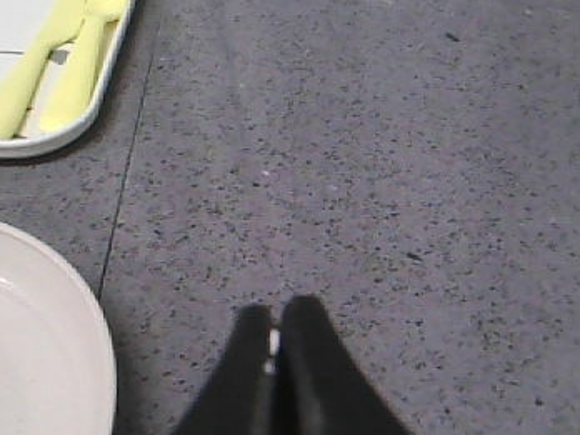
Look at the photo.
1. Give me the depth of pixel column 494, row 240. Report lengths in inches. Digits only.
13.4
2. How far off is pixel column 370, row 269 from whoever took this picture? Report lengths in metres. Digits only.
0.329
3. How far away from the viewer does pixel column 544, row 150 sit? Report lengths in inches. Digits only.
15.0
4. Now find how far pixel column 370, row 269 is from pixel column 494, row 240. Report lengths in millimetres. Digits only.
53
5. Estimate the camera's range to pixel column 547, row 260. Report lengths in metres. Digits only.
0.331
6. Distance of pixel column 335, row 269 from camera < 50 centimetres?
Yes
